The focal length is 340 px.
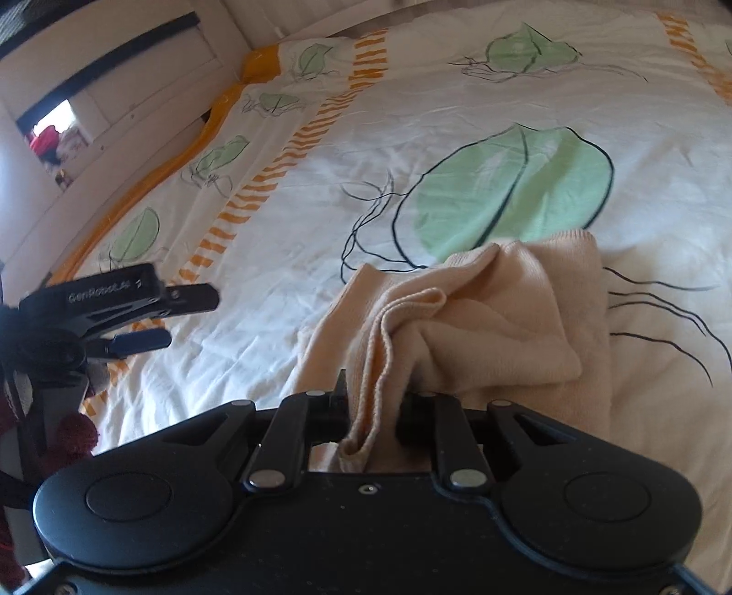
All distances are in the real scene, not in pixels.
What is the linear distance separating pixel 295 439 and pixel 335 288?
24.3 cm

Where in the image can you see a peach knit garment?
[503, 320]

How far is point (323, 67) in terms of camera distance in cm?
79.8

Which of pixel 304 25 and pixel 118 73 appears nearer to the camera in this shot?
pixel 118 73

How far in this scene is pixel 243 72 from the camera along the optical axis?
3.031 ft

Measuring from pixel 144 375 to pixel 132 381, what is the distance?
27 millimetres

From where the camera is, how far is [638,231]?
0.642ft

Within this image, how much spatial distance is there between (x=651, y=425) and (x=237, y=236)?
523 mm

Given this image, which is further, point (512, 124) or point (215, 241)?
point (215, 241)

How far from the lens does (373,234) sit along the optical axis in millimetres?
347

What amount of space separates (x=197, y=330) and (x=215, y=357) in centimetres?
6.5

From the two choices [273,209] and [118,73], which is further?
[118,73]

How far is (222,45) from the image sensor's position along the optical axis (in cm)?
87.0

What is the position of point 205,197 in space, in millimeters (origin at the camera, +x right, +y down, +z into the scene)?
(-318, -198, 585)

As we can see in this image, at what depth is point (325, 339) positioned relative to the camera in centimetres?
24.0

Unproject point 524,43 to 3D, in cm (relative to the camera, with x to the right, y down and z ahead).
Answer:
(34.1, -57.0, 53.8)

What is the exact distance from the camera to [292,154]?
0.591 m

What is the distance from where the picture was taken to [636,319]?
6.35 inches
